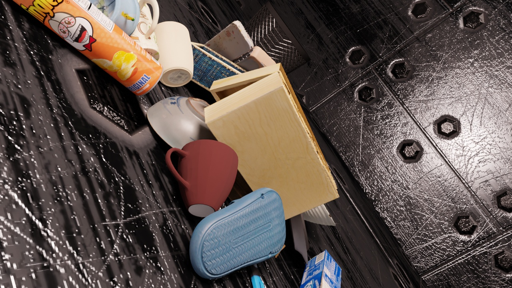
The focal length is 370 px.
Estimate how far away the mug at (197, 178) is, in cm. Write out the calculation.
Edge pixels: (201, 139), (201, 217)
Real size ≈ 10.8 cm
Size in pixels = 217 - 139 = 78 px
Distance from the camera = focal length × real size / size in pixels = 370 × 10.8 / 78 = 51.2 cm
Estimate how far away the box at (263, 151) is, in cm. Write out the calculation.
Edge pixels: (235, 75), (299, 213)
Real size ≈ 25.4 cm
Size in pixels = √((299 - 235)² + (213 - 75)²) = 152 px
Distance from the camera = focal length × real size / size in pixels = 370 × 25.4 / 152 = 61.8 cm
